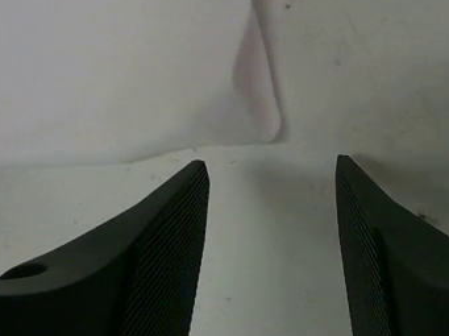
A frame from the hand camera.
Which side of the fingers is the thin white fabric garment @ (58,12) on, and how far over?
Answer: left by 9.4 cm
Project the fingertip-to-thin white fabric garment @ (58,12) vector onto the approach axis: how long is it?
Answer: 9.4 cm
